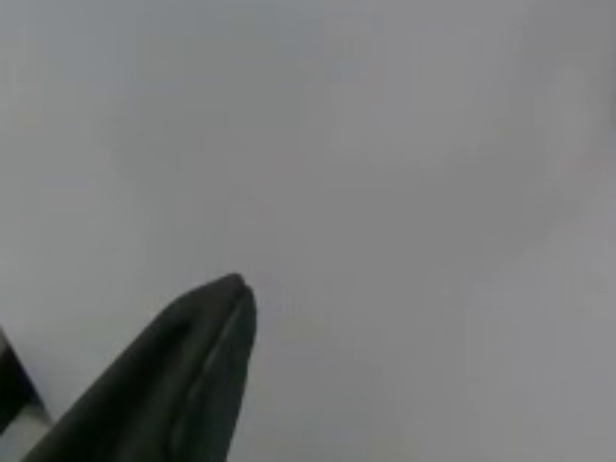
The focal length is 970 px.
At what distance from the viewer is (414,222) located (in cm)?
41.1

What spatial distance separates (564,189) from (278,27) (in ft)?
0.402

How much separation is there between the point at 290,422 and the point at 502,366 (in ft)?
0.461

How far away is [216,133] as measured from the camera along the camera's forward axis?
0.423 meters

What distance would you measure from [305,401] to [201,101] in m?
0.179

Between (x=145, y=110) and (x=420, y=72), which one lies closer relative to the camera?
(x=420, y=72)

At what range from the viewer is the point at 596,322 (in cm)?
40.3

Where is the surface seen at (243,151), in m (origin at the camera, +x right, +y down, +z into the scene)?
(-0.025, -0.032, 0.425)

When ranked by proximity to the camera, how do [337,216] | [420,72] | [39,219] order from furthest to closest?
[39,219] > [337,216] > [420,72]

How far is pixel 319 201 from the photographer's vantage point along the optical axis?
425 millimetres

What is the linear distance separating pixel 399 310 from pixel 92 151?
15.0 centimetres

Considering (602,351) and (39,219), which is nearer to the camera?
(602,351)

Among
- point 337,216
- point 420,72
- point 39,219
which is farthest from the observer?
point 39,219

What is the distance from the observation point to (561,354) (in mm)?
425

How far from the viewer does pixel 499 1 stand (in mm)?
333

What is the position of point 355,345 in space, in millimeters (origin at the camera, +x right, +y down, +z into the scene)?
(23, 56, 474)

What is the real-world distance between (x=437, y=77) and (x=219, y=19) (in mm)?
85

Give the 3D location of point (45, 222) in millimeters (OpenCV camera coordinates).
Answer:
(-120, -2, 503)

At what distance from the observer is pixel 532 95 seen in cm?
35.0

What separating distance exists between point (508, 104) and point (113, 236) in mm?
217

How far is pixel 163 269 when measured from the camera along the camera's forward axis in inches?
19.42

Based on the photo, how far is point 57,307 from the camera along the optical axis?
546mm

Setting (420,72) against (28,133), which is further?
(28,133)
